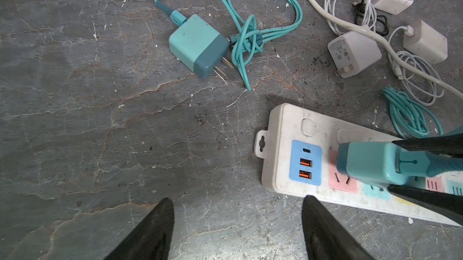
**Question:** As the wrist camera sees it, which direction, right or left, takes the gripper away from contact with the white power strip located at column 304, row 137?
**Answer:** left

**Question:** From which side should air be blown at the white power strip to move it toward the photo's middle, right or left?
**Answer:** right

